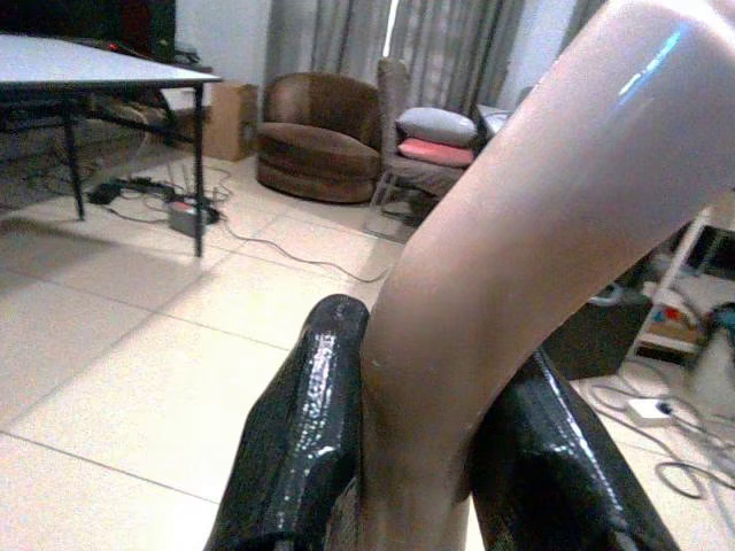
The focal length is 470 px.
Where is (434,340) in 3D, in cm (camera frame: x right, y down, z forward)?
(0.9, 0.9, 6.0)

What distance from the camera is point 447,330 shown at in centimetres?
6.0

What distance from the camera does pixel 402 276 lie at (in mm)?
64

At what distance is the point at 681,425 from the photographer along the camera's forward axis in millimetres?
1277

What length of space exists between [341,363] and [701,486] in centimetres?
139.6

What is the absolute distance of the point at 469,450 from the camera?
6.9cm

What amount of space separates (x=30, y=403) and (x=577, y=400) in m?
1.178

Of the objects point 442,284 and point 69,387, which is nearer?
point 442,284

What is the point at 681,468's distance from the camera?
113.4 cm

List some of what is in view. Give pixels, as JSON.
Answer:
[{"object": "curtains", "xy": [458, 45]}]

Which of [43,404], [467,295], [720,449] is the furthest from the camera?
[720,449]

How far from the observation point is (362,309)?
81 mm

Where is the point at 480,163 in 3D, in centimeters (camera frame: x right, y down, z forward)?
(1.5, -1.4, 6.3)

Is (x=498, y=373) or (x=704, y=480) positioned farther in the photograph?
(x=704, y=480)

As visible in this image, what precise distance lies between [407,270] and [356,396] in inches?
0.72

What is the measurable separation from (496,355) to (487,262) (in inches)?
0.50

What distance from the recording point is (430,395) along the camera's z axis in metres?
0.063

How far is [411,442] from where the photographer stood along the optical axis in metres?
0.067
